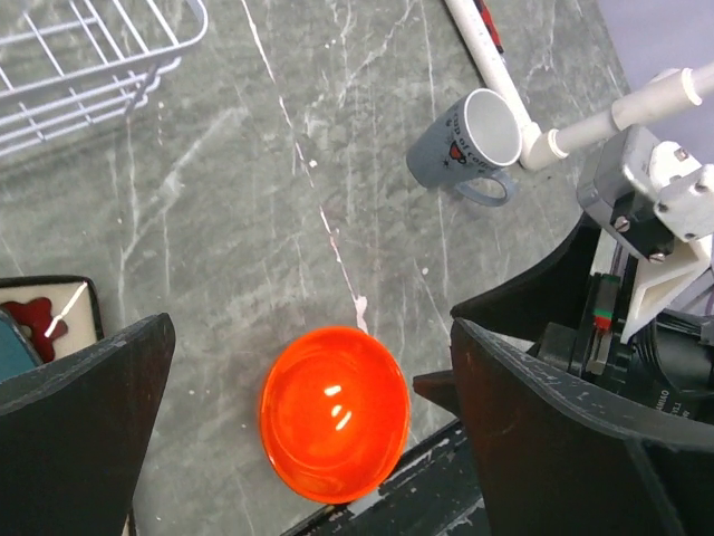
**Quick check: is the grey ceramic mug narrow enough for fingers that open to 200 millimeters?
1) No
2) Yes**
2) Yes

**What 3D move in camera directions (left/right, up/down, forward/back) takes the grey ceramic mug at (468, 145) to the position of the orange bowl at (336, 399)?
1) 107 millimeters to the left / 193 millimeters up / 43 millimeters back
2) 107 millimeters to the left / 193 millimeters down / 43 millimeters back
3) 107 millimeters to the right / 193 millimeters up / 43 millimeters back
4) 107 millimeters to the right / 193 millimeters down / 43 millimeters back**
2) 107 millimeters to the left / 193 millimeters down / 43 millimeters back

